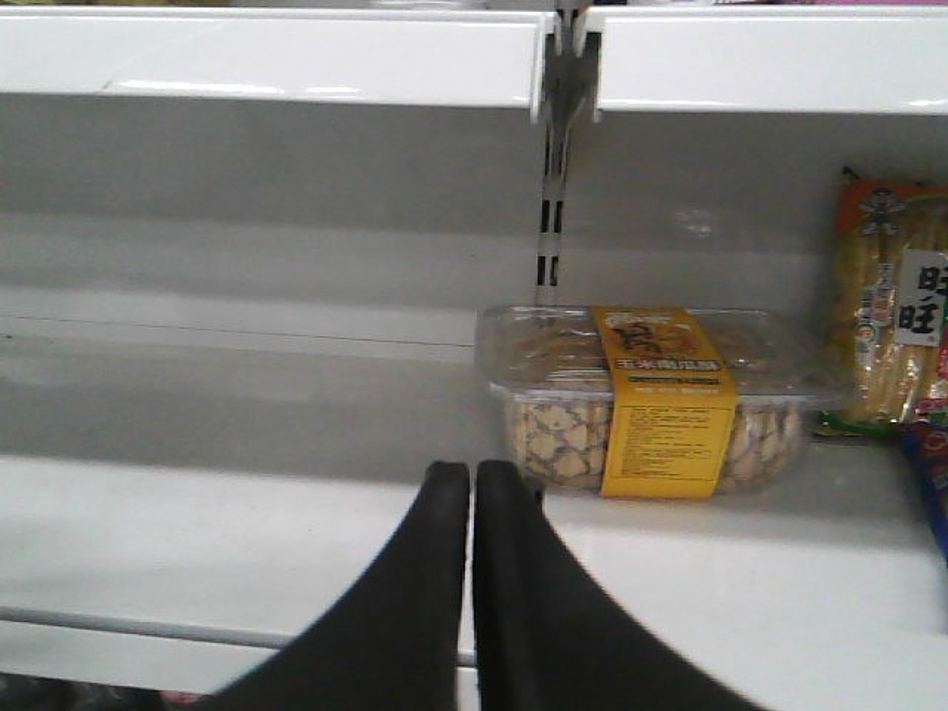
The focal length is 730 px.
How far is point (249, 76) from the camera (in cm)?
26.7
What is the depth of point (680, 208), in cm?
60.5
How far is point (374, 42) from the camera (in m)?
0.259
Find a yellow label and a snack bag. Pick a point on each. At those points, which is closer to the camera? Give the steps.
Yellow label: at (676, 396), depth ~ 44.0 cm
Snack bag: at (886, 319), depth ~ 54.3 cm
Compare the depths: 44.0 < 54.3
Closer to the camera: yellow label
